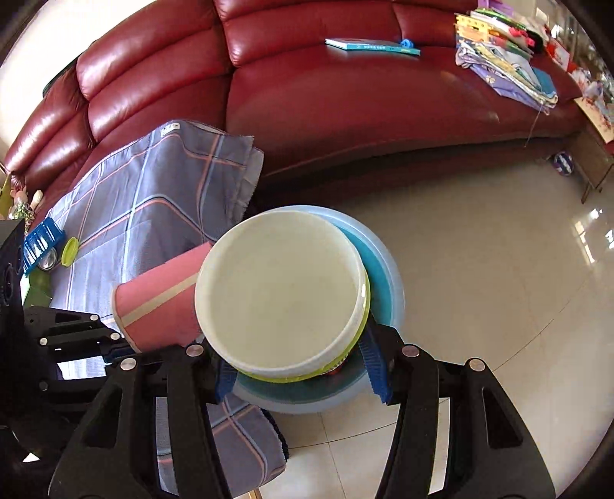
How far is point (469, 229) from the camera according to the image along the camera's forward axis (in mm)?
673

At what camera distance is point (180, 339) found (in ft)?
0.433

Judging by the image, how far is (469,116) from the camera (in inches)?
16.07

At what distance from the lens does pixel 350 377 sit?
0.661 ft

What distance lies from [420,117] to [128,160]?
0.611 meters

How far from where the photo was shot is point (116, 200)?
0.292 m

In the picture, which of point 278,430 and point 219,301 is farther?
point 278,430

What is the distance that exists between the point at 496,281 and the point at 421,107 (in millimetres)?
591

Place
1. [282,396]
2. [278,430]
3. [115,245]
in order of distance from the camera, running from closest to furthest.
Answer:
[282,396] < [115,245] < [278,430]

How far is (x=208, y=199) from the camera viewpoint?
411 millimetres

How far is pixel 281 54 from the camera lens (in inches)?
24.87

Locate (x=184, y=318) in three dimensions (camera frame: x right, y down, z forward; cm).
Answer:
(-7.5, 4.4, 13.1)

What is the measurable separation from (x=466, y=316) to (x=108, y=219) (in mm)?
875

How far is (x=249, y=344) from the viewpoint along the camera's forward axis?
0.200 feet

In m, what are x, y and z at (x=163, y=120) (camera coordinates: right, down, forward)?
(-0.417, -0.380, 0.536)

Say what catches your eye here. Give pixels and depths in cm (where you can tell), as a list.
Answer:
- plaid cloth [153, 215]: 25.5 cm
- red leather sofa [345, 96]: 42.7 cm
- teal book [370, 46]

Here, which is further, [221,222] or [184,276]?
[221,222]

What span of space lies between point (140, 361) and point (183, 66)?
976 mm
